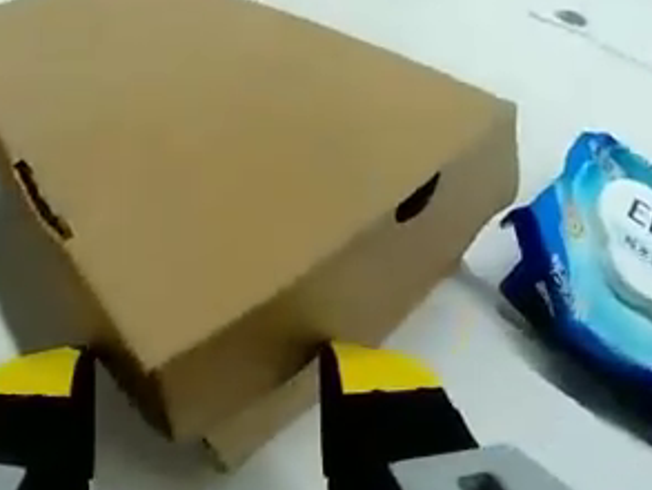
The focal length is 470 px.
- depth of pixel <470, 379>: 19.3cm
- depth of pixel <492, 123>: 14.6cm
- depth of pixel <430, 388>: 9.7cm
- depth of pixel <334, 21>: 40.5cm
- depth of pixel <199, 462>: 16.7cm
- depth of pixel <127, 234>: 9.9cm
